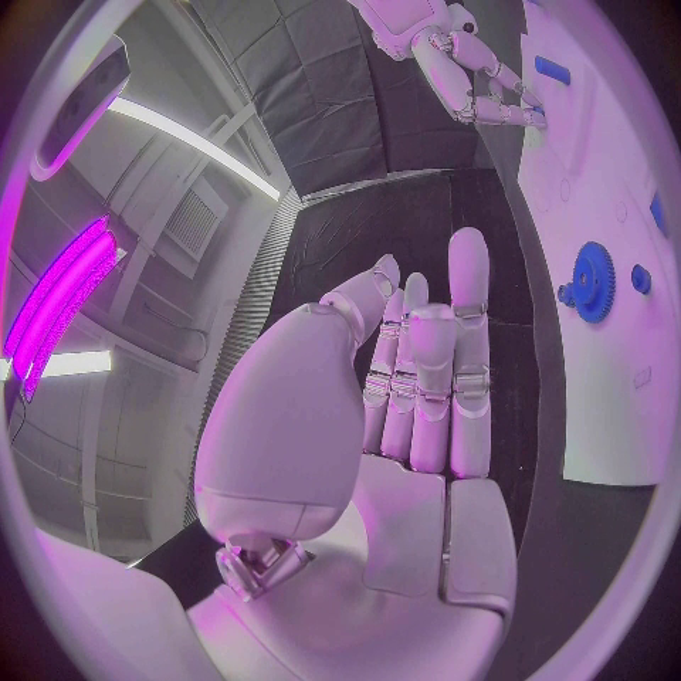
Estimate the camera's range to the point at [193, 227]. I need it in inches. approximately 57.3 in
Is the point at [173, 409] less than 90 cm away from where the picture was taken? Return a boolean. false
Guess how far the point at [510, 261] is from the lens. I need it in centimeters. approximately 65.3 cm
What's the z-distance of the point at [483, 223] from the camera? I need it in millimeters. approximately 749 mm
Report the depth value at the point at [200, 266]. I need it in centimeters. approximately 161.7 cm
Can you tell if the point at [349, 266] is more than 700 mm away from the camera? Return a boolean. true
